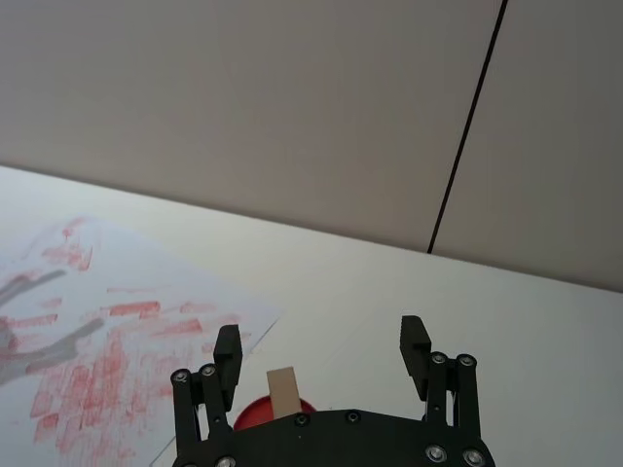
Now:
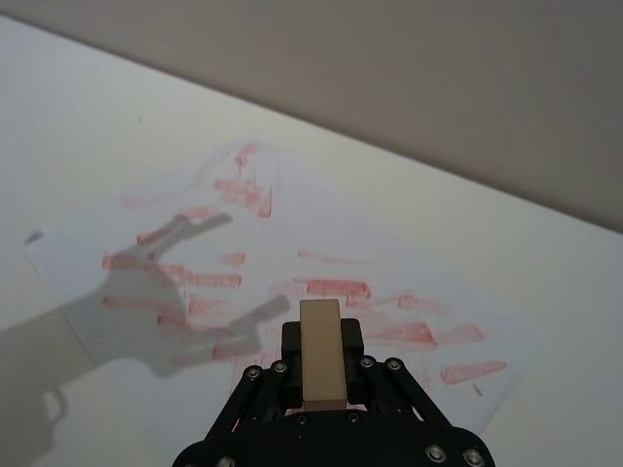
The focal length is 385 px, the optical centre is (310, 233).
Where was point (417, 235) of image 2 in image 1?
[203, 262]
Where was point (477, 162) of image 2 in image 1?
[257, 204]
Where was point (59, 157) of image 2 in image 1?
out of view
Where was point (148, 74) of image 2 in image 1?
out of view
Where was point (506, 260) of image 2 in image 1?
[268, 267]
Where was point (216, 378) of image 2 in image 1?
[27, 385]
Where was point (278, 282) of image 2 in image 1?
[87, 312]
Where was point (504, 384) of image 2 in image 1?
[251, 347]
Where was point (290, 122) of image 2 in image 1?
[114, 196]
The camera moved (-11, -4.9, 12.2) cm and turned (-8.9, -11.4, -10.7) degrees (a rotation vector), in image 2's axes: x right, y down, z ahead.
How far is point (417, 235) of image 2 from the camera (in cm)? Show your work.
Match in image 1: (203, 262)
Lens distortion: small
Without the rotation = (203, 262) rotated by (8.9, 11.4, 10.7) degrees = (284, 190)
Disparity in x = 284 − 417 = -133 px
Pixels from centre = 284 − 310 = -26 px
Depth = (focal length × move right − pixels from centre × move ahead) / disparity = (385 × (-11) − (-26) × 12.2) / (-133) = (-4235 − (-317.2)) / (-133) = -3917.8 / (-133) = 29.5 cm
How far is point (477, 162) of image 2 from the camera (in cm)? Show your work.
Match in image 1: (257, 204)
Lens distortion: small
Without the rotation = (257, 204) rotated by (8.9, 11.4, 10.7) degrees = (345, 141)
Disparity in x = 345 − 477 = -132 px
Pixels from centre = 345 − 310 = 35 px
Depth = (focal length × move right − pixels from centre × move ahead) / disparity = (385 × (-11) − 35 × 12.2) / (-132) = (-4235 − 427) / (-132) = -4662 / (-132) = 35.3 cm
